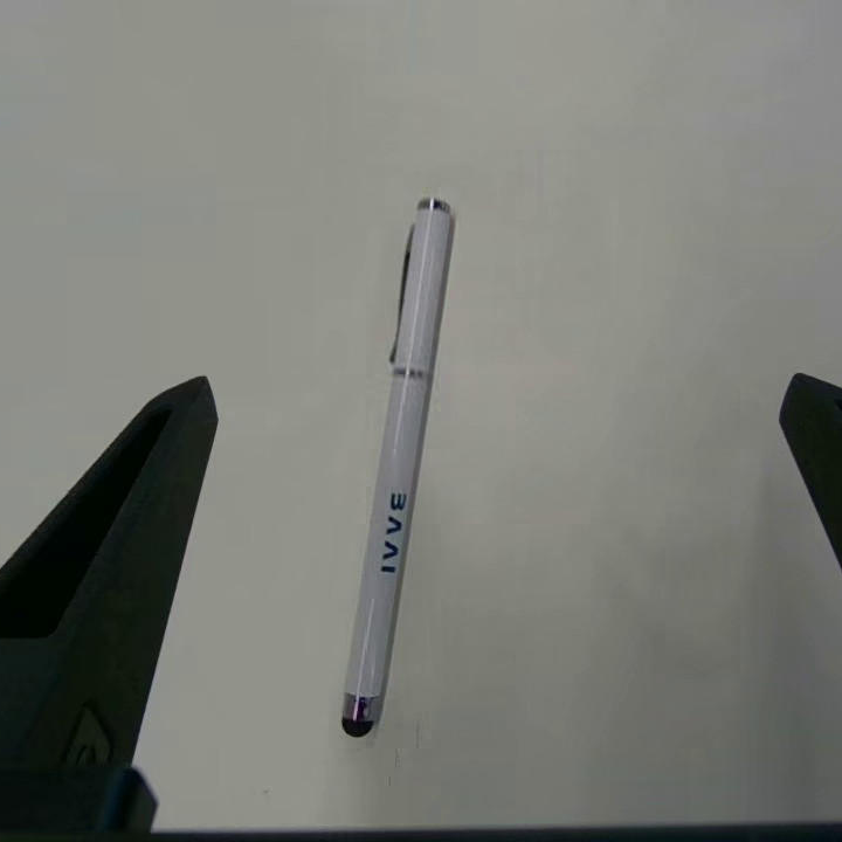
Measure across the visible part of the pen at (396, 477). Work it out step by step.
Real size ≈ 14.2 cm
Edge pixels: (360, 736), (436, 199)
Apparent size = √((436 − 360)² + (736 − 199)²) = 542 px
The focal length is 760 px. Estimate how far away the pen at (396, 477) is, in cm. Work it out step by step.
Distance from the camera = focal length × real size ÷ apparent size = 760 × 14.2 ÷ 542 = 19.9 cm
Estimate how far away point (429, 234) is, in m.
0.204
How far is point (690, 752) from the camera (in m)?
0.181
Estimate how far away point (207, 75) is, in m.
0.229
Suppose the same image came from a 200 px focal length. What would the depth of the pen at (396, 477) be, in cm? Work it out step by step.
Distance from the camera = focal length × real size ÷ apparent size = 200 × 14.2 ÷ 542 = 5.2 cm
